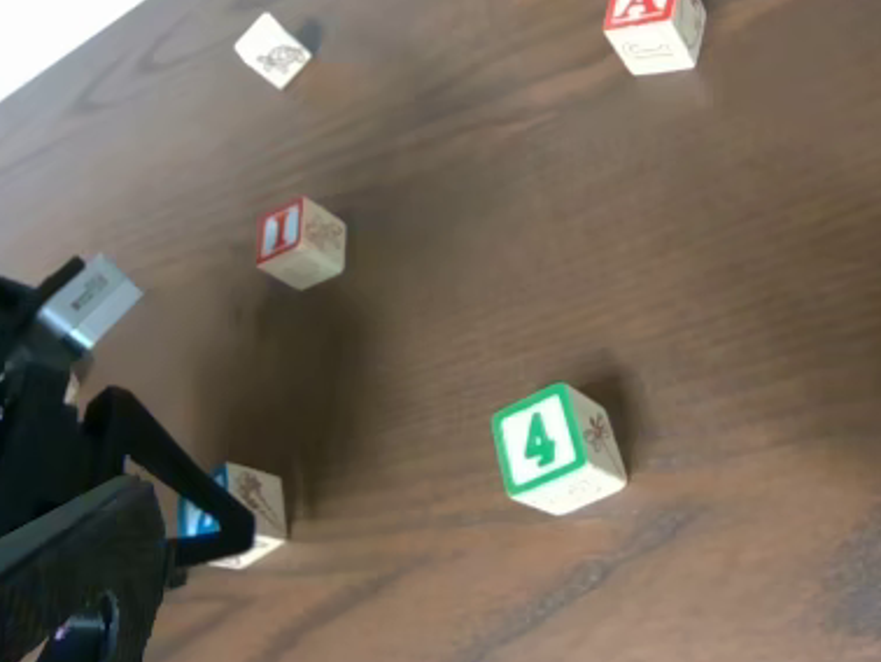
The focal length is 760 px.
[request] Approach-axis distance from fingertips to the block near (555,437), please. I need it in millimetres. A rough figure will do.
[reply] Approximately 120 mm
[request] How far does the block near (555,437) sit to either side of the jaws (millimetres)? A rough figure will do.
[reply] Right: 11 mm
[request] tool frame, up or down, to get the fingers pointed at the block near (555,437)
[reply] Down
